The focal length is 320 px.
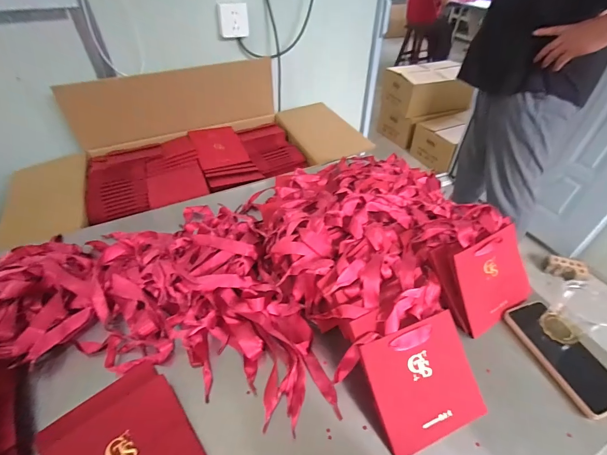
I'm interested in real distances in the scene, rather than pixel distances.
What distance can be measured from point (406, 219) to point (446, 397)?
0.28 meters

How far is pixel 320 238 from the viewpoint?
1.578 ft

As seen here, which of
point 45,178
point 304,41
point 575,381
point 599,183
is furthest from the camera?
point 599,183

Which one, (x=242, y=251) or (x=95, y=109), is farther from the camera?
(x=95, y=109)

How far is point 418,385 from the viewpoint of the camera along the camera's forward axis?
397 millimetres

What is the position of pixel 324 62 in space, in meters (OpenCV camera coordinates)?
(0.082, -0.623, 1.222)

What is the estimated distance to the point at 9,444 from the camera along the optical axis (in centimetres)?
35.6

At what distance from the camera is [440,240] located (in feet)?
1.68

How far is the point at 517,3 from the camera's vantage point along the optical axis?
0.92 meters

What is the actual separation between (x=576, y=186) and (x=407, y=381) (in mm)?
1615

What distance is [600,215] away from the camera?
1419 mm

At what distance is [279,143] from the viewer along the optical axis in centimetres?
100.3

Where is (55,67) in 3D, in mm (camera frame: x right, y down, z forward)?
(-907, -586, 1206)

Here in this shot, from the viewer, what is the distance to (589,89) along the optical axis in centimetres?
100.6

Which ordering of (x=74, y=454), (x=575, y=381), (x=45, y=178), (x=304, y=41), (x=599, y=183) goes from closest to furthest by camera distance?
(x=74, y=454) < (x=575, y=381) < (x=45, y=178) < (x=304, y=41) < (x=599, y=183)

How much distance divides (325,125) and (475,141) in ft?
2.68

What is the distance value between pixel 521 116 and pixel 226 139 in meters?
0.97

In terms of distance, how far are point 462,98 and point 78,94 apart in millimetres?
2032

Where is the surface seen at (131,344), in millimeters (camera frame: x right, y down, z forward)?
(-249, 171, 464)

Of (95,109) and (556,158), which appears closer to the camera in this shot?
(95,109)

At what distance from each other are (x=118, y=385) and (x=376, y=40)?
1388 mm

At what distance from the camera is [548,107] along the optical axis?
99.9cm

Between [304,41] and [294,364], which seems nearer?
[294,364]
